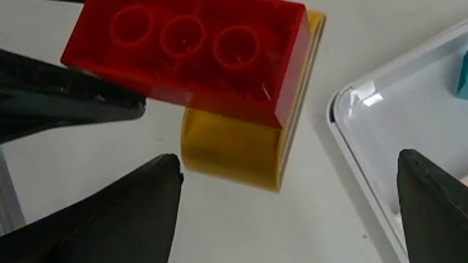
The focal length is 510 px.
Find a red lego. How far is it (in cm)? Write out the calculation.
Location: (217, 50)
Opposite edges: (80, 16), (302, 69)
Apparent size = √((302 - 80)² + (69 - 16)²) = 228 px
True size ≈ 6.7 cm
Depth = focal length · true size / apparent size = 510 · 6.7 / 228 = 15.0 cm
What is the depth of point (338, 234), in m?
0.336
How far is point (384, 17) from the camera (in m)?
0.372
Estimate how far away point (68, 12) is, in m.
0.408
